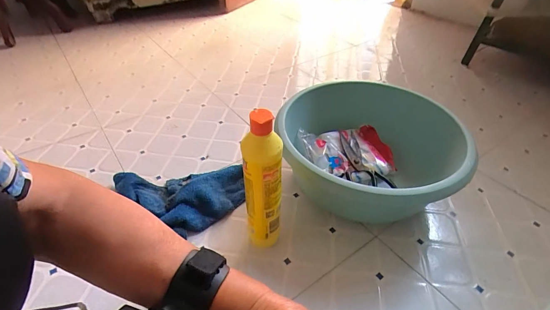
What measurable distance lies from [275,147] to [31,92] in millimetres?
928

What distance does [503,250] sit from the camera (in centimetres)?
50.4

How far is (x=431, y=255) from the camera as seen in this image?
19.58 inches

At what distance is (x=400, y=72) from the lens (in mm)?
1015

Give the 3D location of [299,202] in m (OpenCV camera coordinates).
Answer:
(0.046, 0.090, 0.587)

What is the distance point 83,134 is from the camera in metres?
0.738

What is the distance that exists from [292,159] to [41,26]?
1.351 meters

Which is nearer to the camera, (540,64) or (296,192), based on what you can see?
(296,192)

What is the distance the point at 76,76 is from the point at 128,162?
0.509m

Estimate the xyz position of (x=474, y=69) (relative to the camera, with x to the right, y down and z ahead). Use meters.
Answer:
(0.644, -0.274, 0.992)

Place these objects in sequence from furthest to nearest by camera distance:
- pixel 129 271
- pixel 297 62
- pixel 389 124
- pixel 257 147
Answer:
1. pixel 297 62
2. pixel 389 124
3. pixel 257 147
4. pixel 129 271

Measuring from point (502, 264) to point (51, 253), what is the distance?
598 millimetres

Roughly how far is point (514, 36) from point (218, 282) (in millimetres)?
1129

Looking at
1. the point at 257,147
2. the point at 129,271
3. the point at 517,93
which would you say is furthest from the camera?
the point at 517,93

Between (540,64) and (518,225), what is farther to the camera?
(540,64)

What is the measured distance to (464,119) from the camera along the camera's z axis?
31.39 inches

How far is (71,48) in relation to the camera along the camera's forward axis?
3.636 ft

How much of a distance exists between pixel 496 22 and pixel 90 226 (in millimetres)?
1168

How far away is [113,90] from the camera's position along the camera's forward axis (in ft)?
2.908

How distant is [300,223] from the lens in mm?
549

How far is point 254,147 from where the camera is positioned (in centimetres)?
36.9

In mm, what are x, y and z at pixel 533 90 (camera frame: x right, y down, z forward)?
(749, -186, 891)

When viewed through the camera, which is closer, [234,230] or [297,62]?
[234,230]
